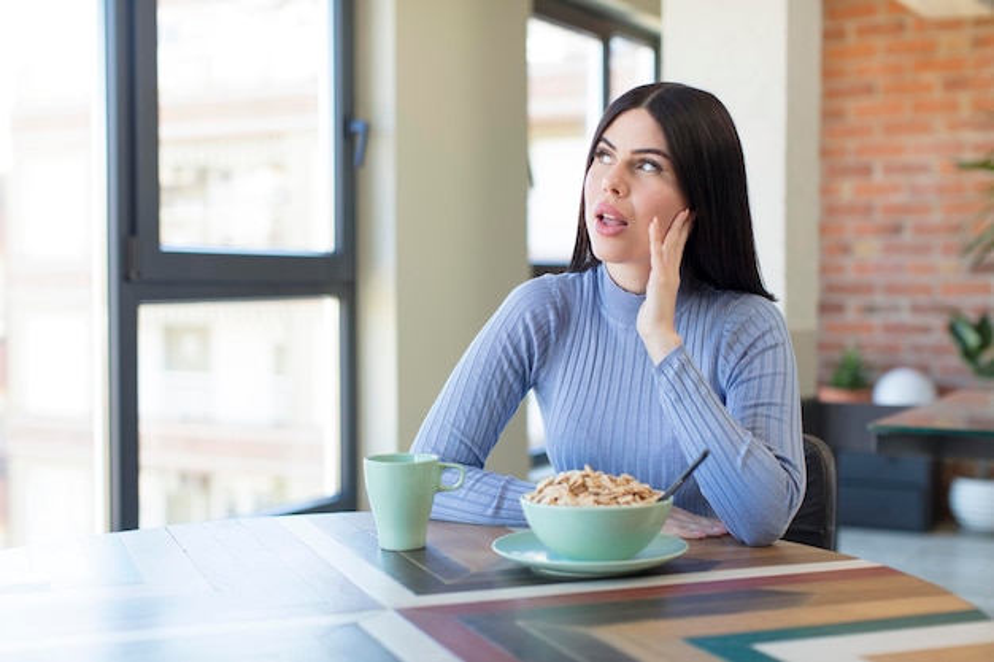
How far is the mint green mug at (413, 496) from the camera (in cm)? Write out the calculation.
Edges: (363, 479), (465, 479)
True size across the line of sight ≈ 10.8 cm
Size in pixels = 465 − 363 = 102 px
Focal length ≈ 1290 px
Depth = focal length × true size / size in pixels = 1290 × 10.8 / 102 = 136.6 cm
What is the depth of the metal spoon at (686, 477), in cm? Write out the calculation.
Edges: (709, 450), (661, 501)
True size across the line of sight ≈ 7.3 cm
Size in pixels = √((709 − 661)² + (501 − 450)²) = 70 px
Depth = focal length × true size / size in pixels = 1290 × 7.3 / 70 = 134.5 cm
